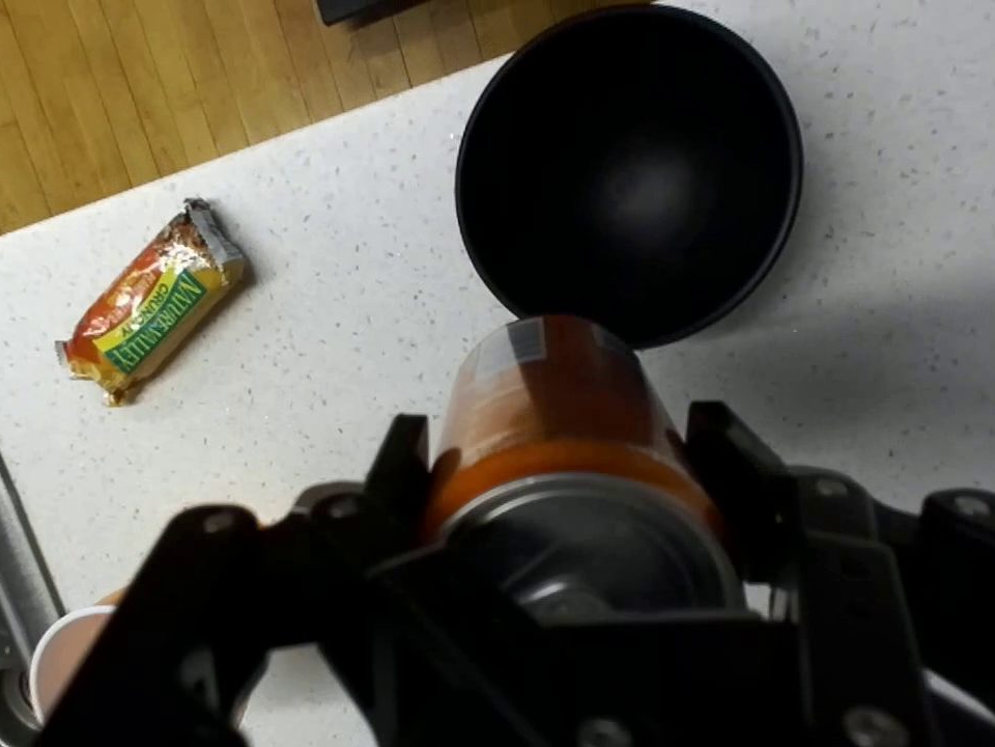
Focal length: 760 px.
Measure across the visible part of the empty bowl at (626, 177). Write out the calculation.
Actual span ≈ 11.9 cm
Edge pixels: (466, 124), (795, 217)
Span in pixels = √((795 - 466)² + (217 - 124)²) = 342 px
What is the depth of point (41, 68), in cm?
138.7
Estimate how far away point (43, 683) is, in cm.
31.0
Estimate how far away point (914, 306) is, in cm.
32.2
